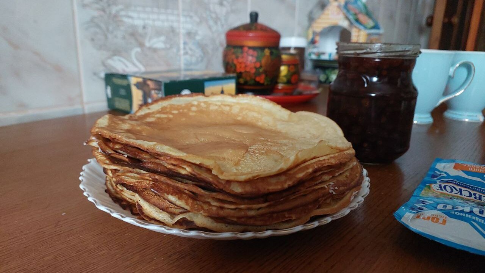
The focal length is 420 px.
Is it the glass jar of jam near (374,98) or the white glass plate that's closer to the camera? Answer in a sentence.
Answer: The white glass plate is closer to the camera.
Tell me how far it is between the white glass plate near (113,209) and the glass jar of jam near (374,98). Give it in inches. Roughly is fine. Tell me briefly.
Answer: Looks like 10 in.
What's the depth to the top pancake near (227,133)? Give it in inches. Roughly is fine. Tell me briefly.
Answer: Around 14 in.
How long would a straight line from the spot at (64,20) to the top pancake near (227,133) be? Give it in inches. Roughly is fine. Tell me briefly.
Answer: roughly 15 in
If I'm looking through this camera, how far away is the light blue ceramic mug near (437,81)? Give it in inches. Roughly is fine. Tell me briefly.
Answer: Depth: 24 in.
